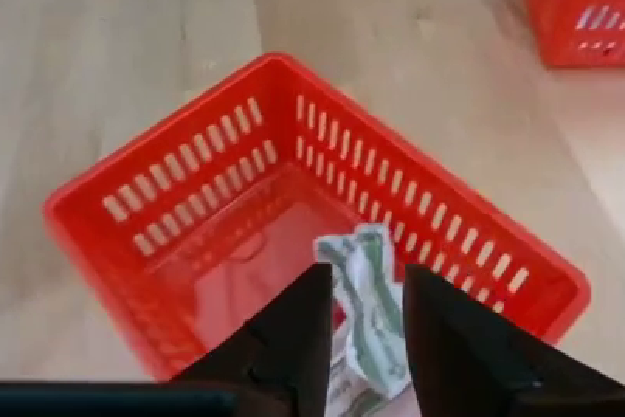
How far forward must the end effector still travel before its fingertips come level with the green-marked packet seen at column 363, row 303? 6.6 centimetres
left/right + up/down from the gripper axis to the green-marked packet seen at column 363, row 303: right: 0.5 centimetres, down: 4.5 centimetres
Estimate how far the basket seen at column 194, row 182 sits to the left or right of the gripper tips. left: 6.5 centimetres
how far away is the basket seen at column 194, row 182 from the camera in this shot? 21.5 centimetres
